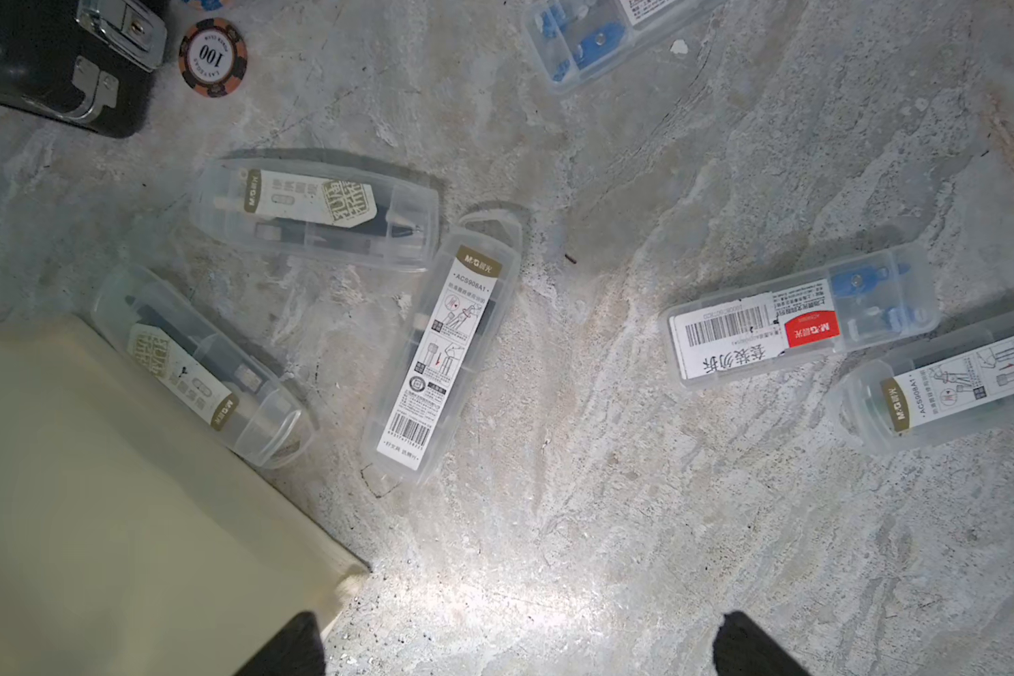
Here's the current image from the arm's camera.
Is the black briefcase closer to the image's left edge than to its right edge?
Yes
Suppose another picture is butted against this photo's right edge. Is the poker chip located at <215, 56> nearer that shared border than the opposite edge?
No
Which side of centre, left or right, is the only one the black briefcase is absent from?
Right
